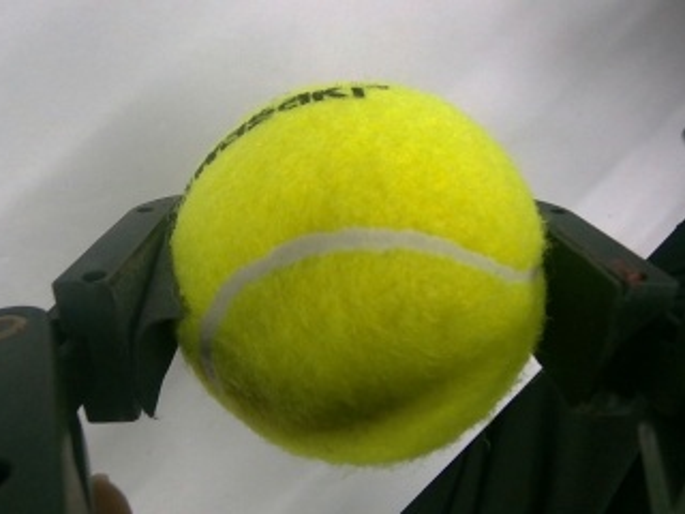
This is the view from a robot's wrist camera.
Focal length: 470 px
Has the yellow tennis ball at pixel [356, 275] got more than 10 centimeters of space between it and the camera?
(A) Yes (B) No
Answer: B
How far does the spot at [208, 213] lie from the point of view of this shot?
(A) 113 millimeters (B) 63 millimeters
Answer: B
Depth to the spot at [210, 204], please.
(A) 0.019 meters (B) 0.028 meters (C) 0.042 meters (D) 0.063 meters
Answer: D
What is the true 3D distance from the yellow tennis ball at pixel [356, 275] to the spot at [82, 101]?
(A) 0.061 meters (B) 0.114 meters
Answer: B
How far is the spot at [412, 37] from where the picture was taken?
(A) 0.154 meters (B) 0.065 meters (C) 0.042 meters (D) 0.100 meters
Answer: A
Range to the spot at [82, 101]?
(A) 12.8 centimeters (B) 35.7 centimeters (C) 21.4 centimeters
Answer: A
